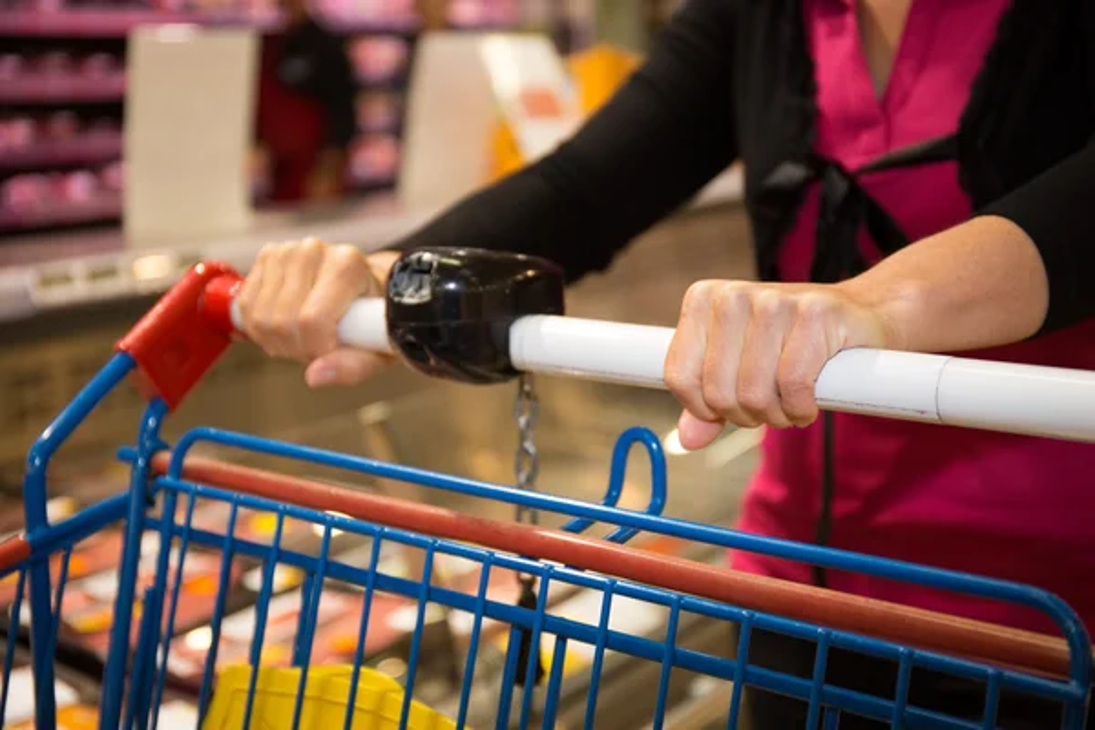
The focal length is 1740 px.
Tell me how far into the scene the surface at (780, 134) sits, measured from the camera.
1144 millimetres.
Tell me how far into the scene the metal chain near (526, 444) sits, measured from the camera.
994 millimetres.
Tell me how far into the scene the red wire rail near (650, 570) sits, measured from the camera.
859 millimetres.
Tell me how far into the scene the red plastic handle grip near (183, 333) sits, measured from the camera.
1086 millimetres.
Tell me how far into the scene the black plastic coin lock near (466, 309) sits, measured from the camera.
967 millimetres.
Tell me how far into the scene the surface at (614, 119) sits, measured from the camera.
1255 millimetres.
